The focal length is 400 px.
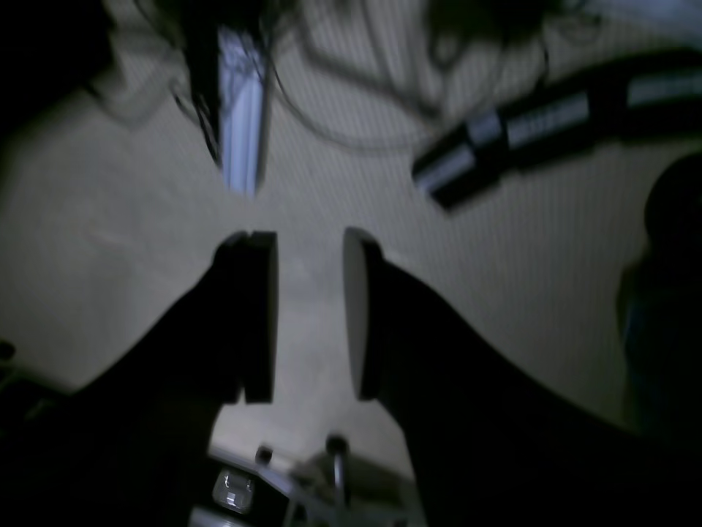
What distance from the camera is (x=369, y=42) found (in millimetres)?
216

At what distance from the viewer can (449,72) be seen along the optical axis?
0.221 metres

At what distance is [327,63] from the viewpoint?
0.741 feet

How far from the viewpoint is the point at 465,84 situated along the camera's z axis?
224mm

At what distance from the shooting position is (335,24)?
0.212 metres

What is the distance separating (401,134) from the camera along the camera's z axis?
0.248 m

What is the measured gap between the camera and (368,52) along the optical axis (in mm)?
219
